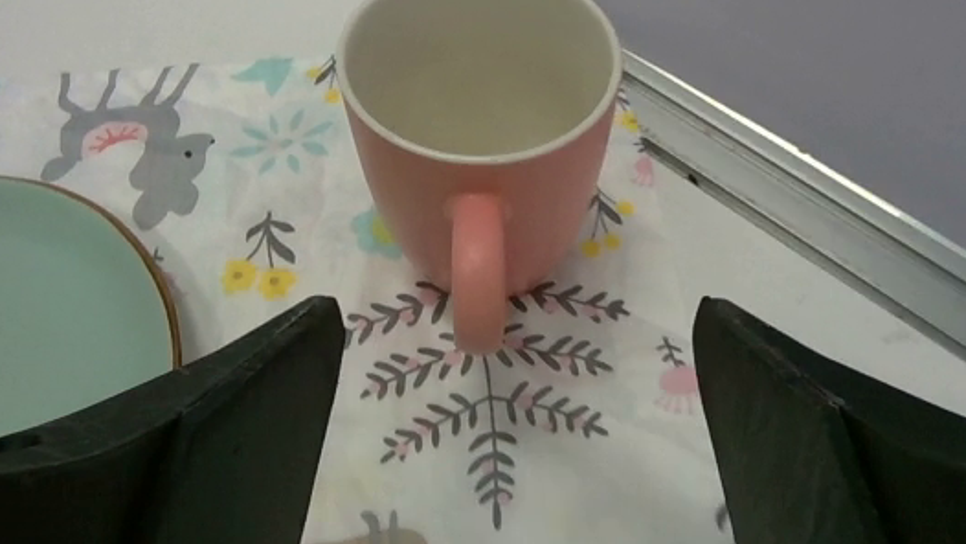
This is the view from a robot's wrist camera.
How far are the gripper fingertips from the placemat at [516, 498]?

approx. 111mm

my fingertips and the mug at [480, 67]: how far apart?

approx. 115mm

